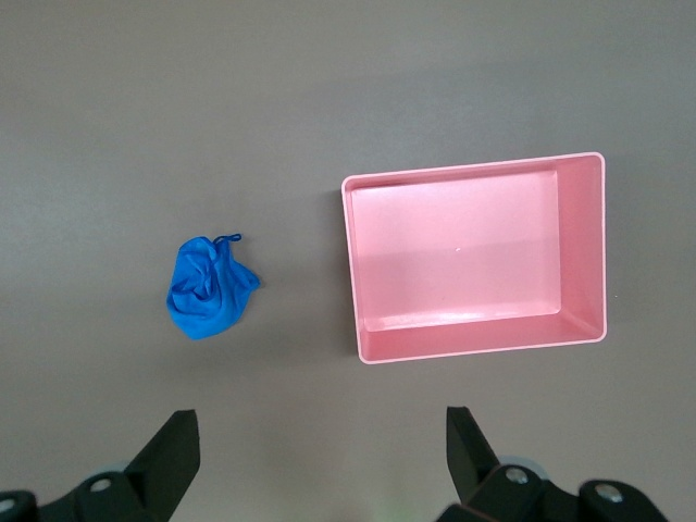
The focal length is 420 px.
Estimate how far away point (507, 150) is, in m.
0.596
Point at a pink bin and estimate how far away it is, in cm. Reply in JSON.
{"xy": [476, 258], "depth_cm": 61.9}
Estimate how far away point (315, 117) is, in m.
0.593
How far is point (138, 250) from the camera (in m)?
0.626
